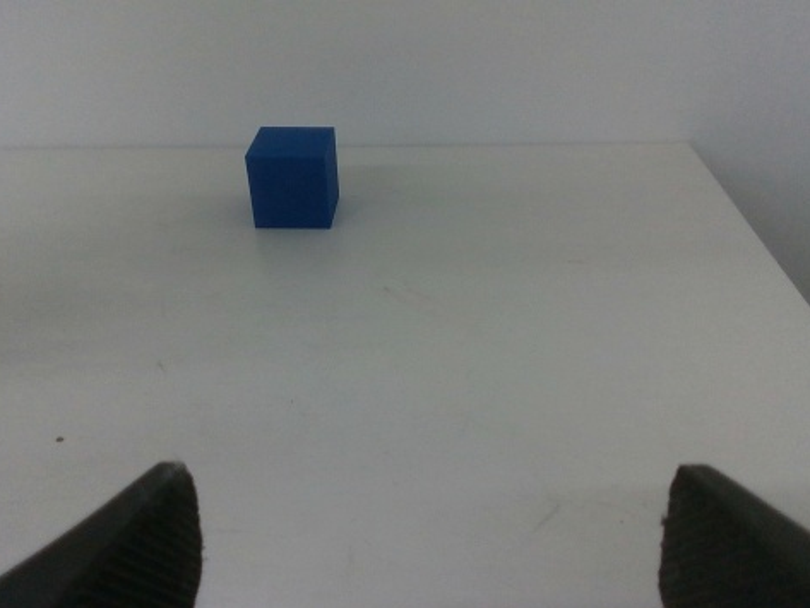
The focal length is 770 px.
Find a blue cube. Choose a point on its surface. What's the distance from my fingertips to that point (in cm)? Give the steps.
Where the fingertips would meet: at (435, 513), depth: about 11.9 cm
Blue cube: at (291, 153), depth: about 49.1 cm
Forward = object depth - fingertip depth = 49.1 - 11.9 = 37.2 cm
Right of the fingertips: about -7.0 cm
Down from the fingertips: about -12.9 cm
Distance = sqrt(forward^2 + right^2 + down^2) = sqrt(37.2^2 + (-7.0)^2 + (-12.9)^2) = 40.0 cm
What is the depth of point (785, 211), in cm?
66.7
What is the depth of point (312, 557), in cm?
29.6
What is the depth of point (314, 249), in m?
0.497
